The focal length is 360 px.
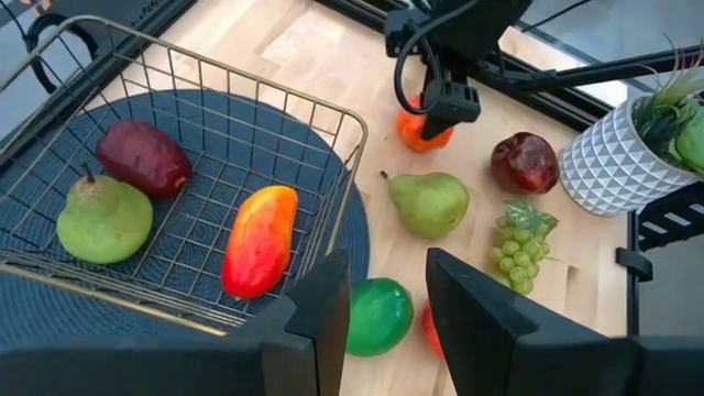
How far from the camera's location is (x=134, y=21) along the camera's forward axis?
454 millimetres

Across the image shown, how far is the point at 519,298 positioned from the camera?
70mm

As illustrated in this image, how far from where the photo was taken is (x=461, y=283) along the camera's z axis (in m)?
0.078

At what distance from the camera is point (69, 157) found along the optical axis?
0.377 meters

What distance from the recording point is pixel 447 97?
0.338 meters

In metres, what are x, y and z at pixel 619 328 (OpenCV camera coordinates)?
(0.342, 0.164, 0.455)

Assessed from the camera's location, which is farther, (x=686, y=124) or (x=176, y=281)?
(x=686, y=124)

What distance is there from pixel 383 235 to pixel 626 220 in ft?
1.289

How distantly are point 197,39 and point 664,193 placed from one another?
2.142 ft

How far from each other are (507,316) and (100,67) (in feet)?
1.681

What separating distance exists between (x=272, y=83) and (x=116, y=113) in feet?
0.668

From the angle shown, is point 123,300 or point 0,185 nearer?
point 123,300

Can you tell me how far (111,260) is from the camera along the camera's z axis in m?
0.317

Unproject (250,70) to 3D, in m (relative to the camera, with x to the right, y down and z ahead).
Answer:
(-0.143, -0.178, 0.485)

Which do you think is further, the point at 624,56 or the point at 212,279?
the point at 624,56

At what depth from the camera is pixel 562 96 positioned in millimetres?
595

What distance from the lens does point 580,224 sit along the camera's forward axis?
510mm

